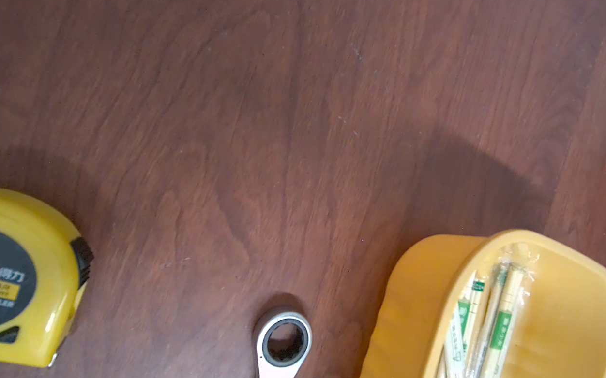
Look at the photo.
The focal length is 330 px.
Estimate the distance that separates pixel (x=14, y=49) and pixel (x=95, y=110). Give it in centimeters.
Answer: ~3.1cm
How far is pixel (x=542, y=72) away from pixel (x=309, y=42), in centimeters?
Answer: ~19.2cm
Ranking pixel (x=28, y=339) and pixel (x=218, y=110) by distance from the camera, which comes out farther?
Answer: pixel (x=218, y=110)
